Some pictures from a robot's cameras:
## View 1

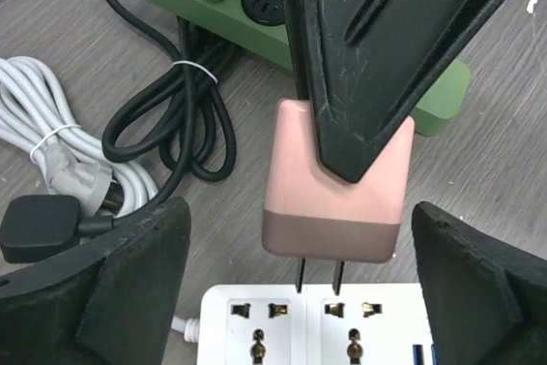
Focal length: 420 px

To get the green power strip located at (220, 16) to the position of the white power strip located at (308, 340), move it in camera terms 56 mm right, 182 mm down and 53 mm back.
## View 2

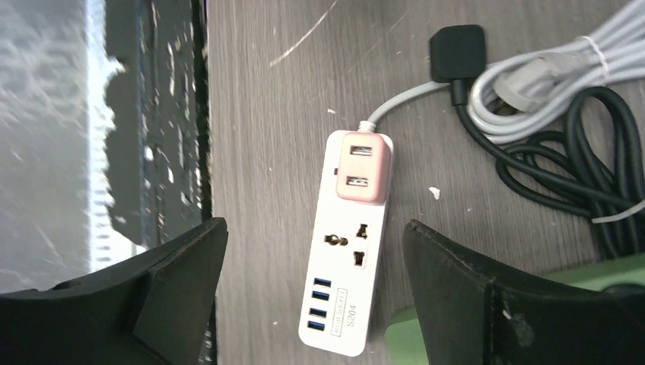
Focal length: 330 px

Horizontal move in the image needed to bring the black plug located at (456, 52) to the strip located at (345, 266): left.
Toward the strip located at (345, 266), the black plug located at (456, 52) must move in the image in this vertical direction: down.
